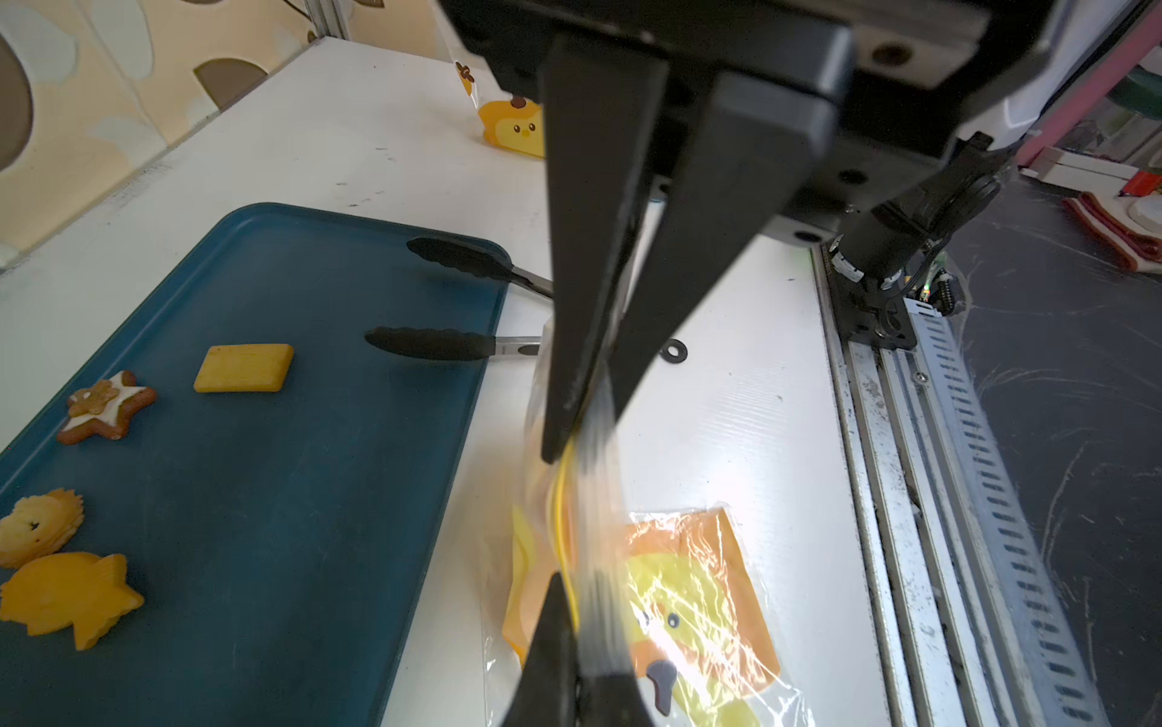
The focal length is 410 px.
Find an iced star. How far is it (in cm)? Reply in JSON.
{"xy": [107, 407], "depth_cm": 26.3}
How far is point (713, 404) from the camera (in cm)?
33.1
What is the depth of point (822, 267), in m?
0.43
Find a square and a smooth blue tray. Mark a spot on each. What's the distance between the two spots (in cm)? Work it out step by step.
Square: at (243, 368), depth ≈ 28.9 cm
Smooth blue tray: at (282, 504), depth ≈ 25.4 cm
Gap across the image ≈ 9.6 cm
Depth gap = 28.9 - 25.4 = 3.5 cm
Straight-line distance = √(gap across the image² + depth gap²) = √(9.6² + 3.5²) = 10.2 cm
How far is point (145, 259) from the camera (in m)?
0.35
